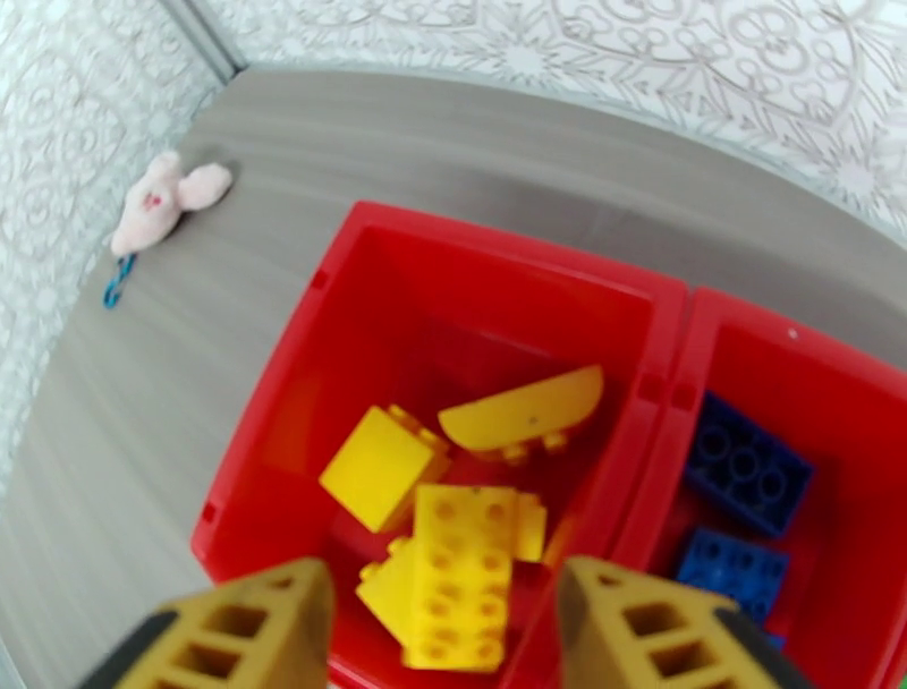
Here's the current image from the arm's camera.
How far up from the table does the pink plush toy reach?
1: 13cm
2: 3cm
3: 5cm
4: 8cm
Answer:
3
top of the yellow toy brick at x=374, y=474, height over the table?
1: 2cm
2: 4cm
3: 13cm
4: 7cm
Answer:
2
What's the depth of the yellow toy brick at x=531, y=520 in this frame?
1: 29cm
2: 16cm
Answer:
2
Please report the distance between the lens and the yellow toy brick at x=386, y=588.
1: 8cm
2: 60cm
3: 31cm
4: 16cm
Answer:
4
